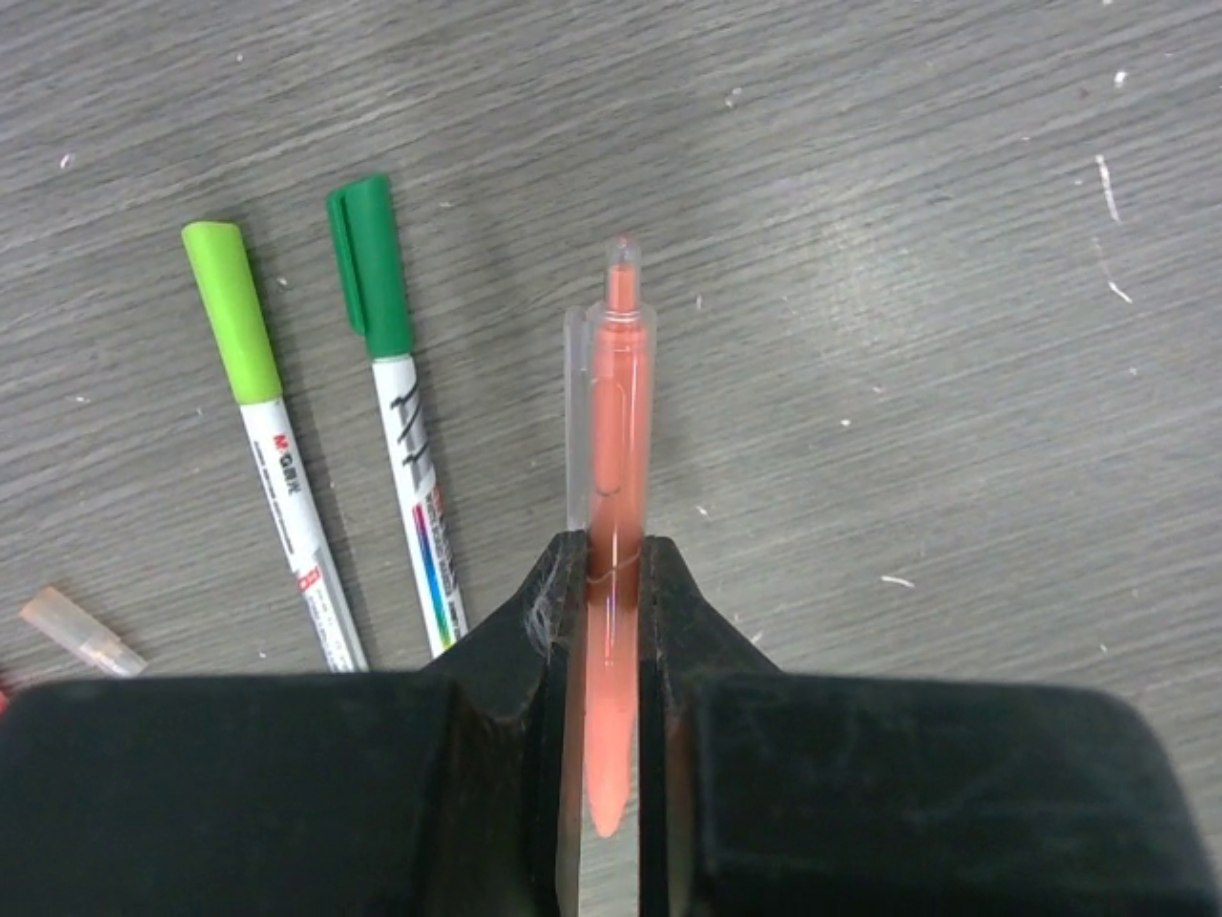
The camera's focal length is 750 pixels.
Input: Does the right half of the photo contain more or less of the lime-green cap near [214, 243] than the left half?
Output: less
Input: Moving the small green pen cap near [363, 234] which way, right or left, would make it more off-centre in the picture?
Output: left
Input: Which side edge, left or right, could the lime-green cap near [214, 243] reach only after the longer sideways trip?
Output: right
